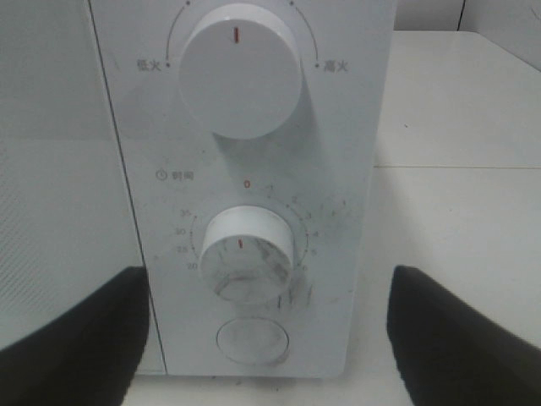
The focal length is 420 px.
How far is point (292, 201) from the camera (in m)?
0.16
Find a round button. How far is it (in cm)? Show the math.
Location: (241, 72)
Endpoints: (180, 71), (301, 71)
Size in the image = 301 − 180 = 121 px
True size ≈ 3.4 cm
Depth = focal length × true size ÷ size in the image = 420 × 3.4 ÷ 121 = 11.8 cm
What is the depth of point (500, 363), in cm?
7.2
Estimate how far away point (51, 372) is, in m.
0.07
